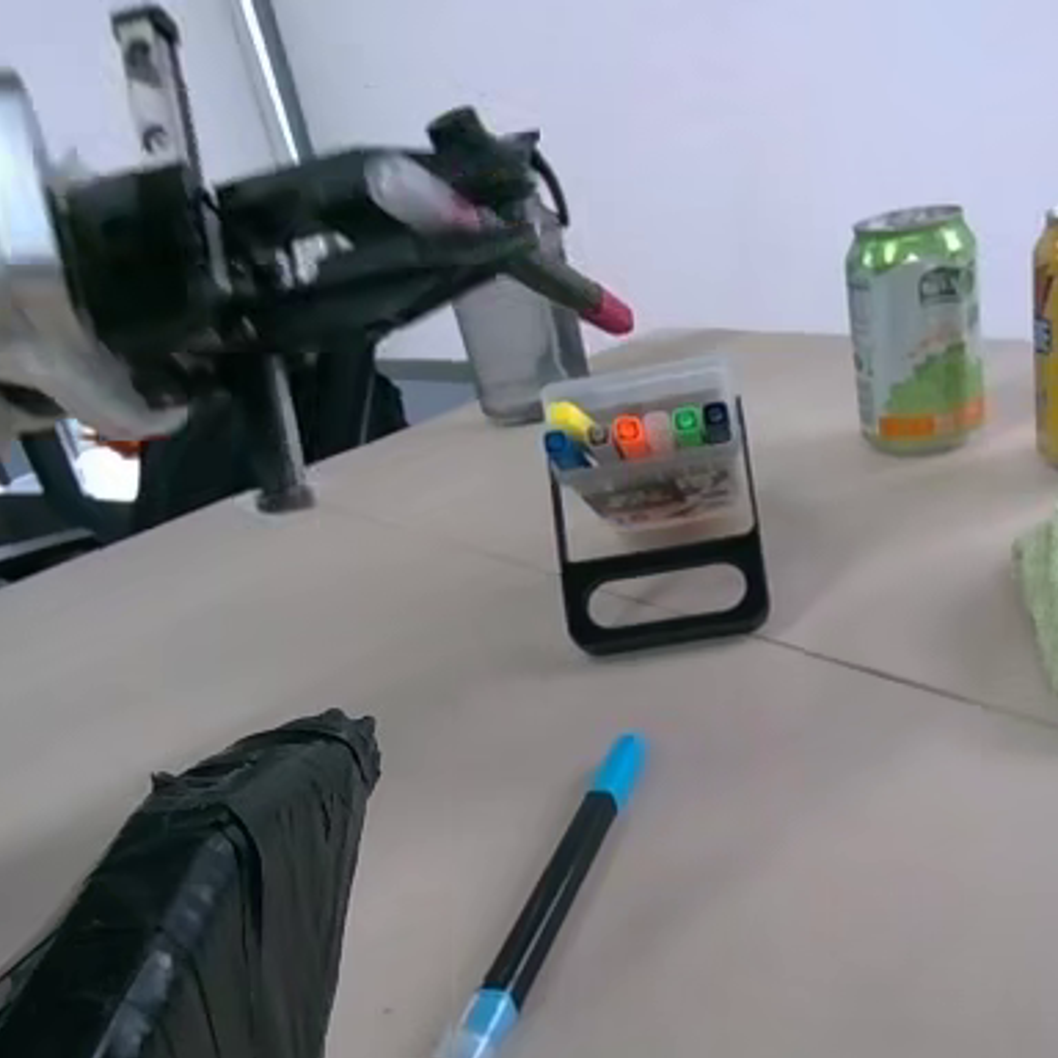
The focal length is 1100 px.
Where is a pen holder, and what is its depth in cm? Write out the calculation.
Location: (668, 511)
Endpoints: (634, 373), (673, 643)
Span in the image = sqrt((673 - 634)**2 + (643 - 373)**2) = 273 px
True span ~ 10.0 cm
Distance from the camera = focal length * true span / span in the image = 1100 * 10.0 / 273 = 40.3 cm
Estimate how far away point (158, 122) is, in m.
0.260
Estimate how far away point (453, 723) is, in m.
0.400
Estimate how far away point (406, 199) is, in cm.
25.7
